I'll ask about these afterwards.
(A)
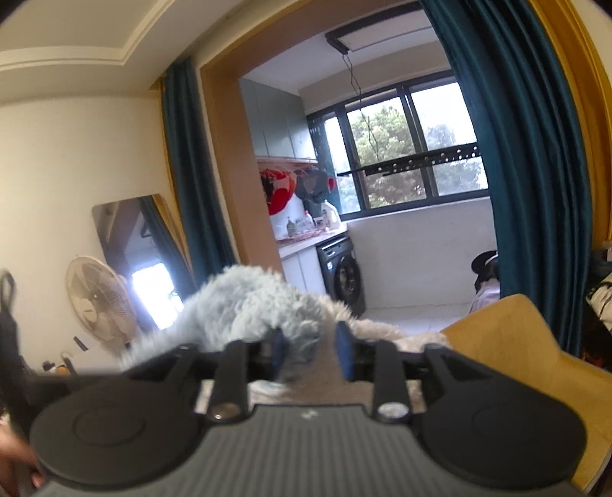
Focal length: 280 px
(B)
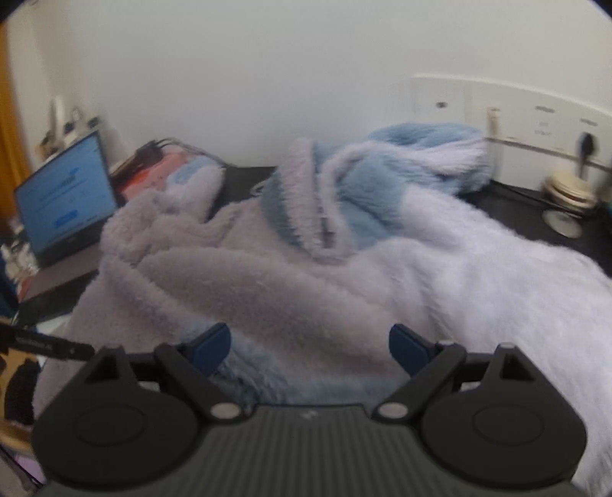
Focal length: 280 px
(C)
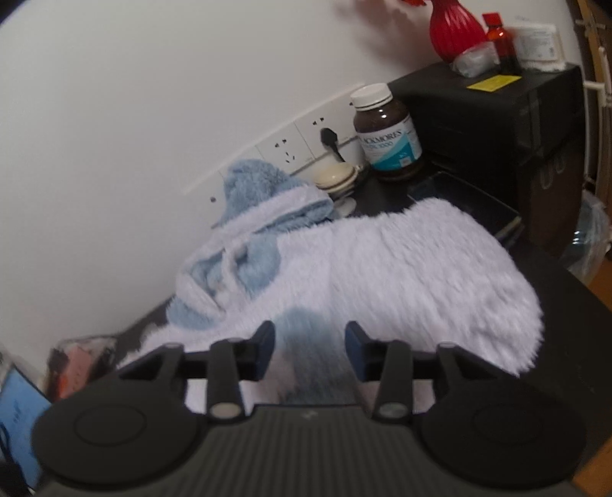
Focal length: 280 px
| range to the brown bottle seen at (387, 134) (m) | 0.41 |
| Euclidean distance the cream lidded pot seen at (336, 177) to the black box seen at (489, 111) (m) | 0.30 |
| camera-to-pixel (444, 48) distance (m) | 0.37 |
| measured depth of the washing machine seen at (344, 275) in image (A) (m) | 2.69 |
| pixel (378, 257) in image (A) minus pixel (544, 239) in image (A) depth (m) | 2.11 |
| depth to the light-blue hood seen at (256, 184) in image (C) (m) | 0.47 |
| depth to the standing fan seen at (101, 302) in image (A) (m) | 0.91 |
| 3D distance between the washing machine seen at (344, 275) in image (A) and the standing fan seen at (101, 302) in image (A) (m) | 2.13 |
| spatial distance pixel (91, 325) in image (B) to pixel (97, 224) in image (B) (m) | 0.34 |
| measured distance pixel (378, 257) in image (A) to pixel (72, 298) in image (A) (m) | 2.61 |
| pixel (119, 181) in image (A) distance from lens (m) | 1.54 |
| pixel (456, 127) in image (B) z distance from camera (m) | 0.30 |
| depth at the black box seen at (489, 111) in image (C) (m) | 0.28 |
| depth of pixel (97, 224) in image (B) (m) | 0.48 |
